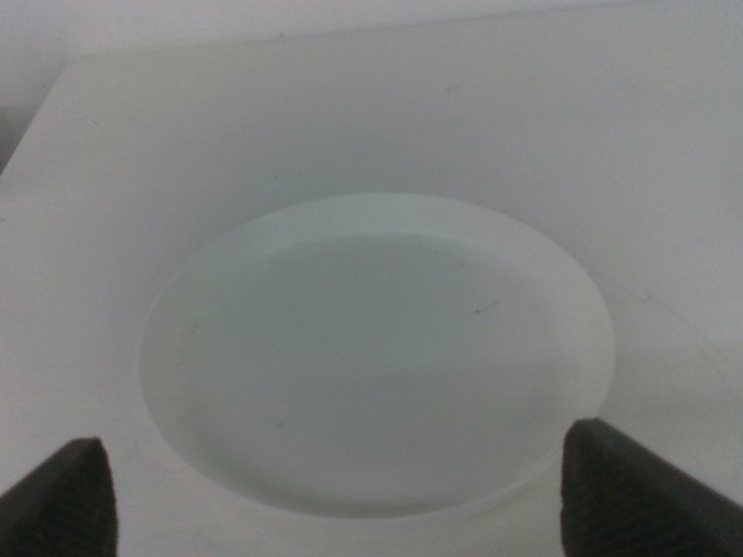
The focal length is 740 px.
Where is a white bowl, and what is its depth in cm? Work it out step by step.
Position in the image: (370, 349)
Edges: (140, 355), (613, 355)
Size in pixels = 613 - 140 = 473 px
Actual size ≈ 18.5 cm
Distance from the camera = focal length · actual size / size in pixels = 740 · 18.5 / 473 = 28.9 cm
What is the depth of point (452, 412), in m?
0.276
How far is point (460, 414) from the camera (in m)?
0.275
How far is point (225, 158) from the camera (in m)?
0.457
